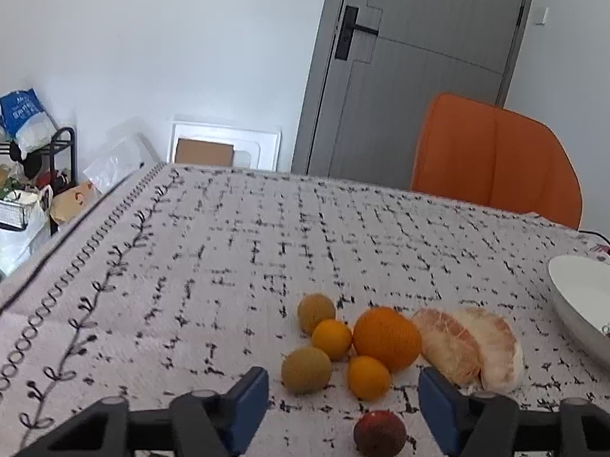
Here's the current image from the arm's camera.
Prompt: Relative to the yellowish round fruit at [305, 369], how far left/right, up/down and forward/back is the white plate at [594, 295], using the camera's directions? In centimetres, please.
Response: right 29.2 centimetres / up 2.9 centimetres / forward 17.6 centimetres

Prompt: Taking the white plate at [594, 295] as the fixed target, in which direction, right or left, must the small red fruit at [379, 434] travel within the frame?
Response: right

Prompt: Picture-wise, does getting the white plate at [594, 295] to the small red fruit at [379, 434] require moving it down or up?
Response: down

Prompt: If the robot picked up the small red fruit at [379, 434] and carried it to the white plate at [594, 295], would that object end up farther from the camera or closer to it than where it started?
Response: farther

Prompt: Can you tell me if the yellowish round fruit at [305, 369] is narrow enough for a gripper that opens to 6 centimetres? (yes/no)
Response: yes

